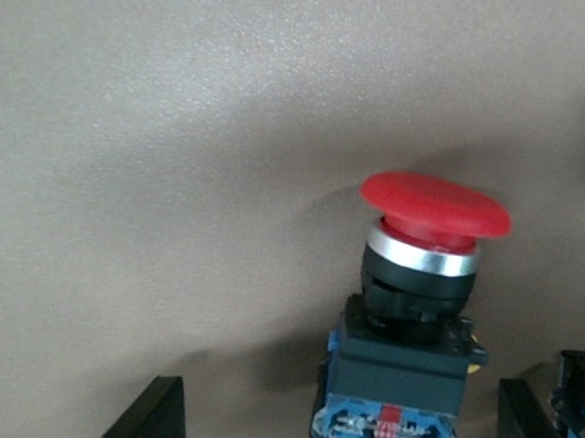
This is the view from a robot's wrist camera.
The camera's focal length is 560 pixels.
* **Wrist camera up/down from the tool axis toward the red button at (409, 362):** Up
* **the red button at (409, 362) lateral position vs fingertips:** 0.018 m to the right
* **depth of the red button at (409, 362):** 0.137 m
